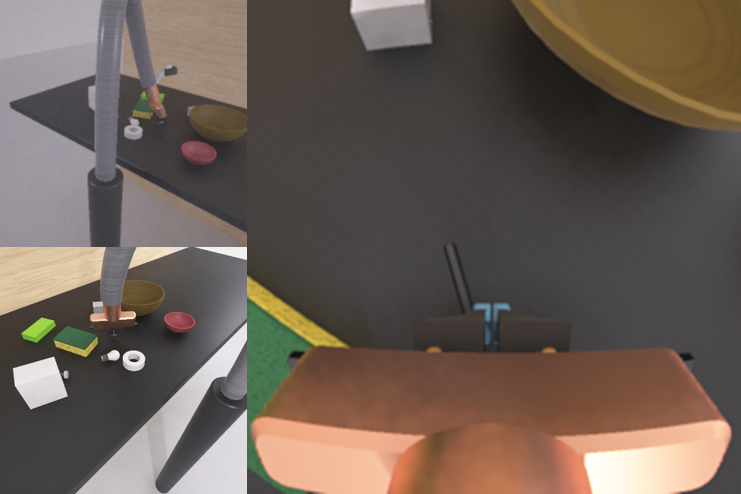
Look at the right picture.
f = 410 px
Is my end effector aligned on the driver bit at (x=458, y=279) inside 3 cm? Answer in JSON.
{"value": true}
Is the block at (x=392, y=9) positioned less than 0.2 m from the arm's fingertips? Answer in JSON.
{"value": true}
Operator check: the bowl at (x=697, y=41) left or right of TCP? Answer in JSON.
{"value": "right"}
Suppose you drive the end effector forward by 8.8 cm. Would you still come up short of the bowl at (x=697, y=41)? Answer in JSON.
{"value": false}
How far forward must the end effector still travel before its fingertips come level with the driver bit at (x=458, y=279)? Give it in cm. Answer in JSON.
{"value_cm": 1.2}
